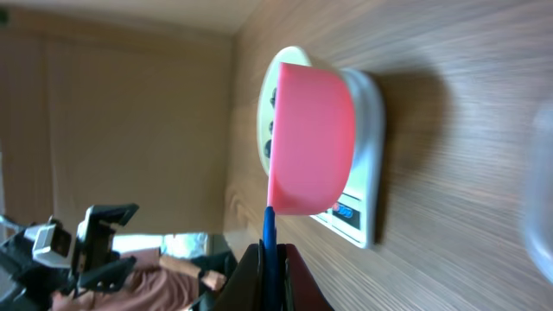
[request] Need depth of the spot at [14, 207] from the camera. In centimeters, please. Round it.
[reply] approximately 89cm
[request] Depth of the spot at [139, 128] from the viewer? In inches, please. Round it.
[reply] approximately 39in
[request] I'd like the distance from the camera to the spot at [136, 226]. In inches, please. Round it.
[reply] approximately 41in
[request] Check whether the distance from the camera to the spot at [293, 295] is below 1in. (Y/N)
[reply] N
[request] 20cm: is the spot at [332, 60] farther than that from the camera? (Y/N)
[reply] Y
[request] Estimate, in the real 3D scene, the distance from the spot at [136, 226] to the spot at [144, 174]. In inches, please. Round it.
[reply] approximately 8in
